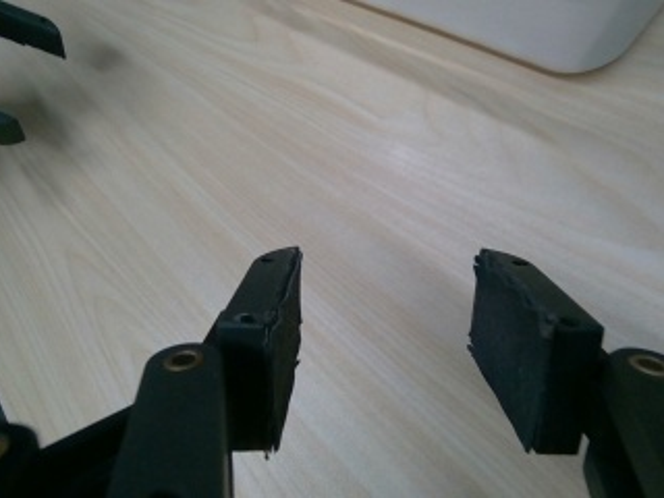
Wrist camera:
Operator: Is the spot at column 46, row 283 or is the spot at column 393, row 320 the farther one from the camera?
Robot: the spot at column 46, row 283
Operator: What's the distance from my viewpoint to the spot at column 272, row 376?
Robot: 7.5 cm
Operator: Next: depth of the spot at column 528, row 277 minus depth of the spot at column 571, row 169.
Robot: -9.0 cm
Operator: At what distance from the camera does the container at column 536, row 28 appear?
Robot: 19.2 cm
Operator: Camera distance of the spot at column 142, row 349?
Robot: 21.1 cm
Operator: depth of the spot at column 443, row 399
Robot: 15.8 cm
